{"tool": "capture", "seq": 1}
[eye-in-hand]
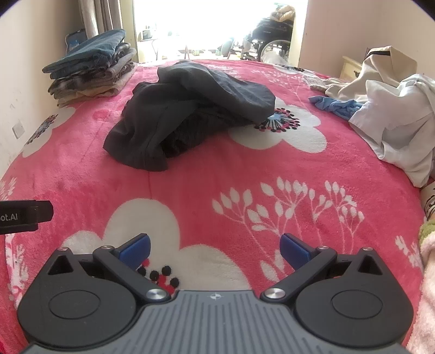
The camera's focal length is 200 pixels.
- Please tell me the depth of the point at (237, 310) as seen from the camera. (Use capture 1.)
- roughly 2 inches
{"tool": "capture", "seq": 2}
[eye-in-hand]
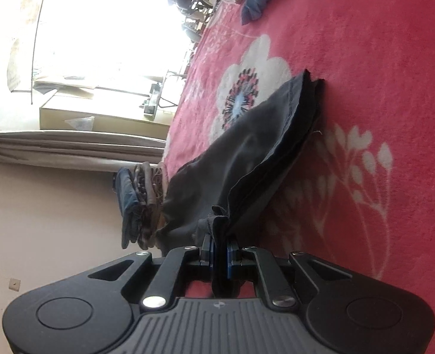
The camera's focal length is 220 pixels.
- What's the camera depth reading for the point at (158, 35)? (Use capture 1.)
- roughly 60 inches
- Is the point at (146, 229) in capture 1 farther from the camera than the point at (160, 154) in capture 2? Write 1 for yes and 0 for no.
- 0
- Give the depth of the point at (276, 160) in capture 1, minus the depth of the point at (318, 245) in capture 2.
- 6 inches
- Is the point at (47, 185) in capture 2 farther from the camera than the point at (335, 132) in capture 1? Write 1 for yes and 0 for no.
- 1
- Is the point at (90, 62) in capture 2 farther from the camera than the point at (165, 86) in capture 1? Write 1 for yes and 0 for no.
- 1
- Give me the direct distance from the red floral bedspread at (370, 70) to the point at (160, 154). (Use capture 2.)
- roughly 67 inches
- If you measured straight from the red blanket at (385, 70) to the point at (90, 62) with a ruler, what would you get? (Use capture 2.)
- roughly 125 inches
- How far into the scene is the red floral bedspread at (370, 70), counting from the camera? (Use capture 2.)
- roughly 5 inches
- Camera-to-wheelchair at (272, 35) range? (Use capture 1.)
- roughly 53 inches
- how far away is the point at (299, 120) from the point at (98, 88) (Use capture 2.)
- roughly 105 inches
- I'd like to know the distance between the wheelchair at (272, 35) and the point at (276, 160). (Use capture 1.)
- roughly 68 inches
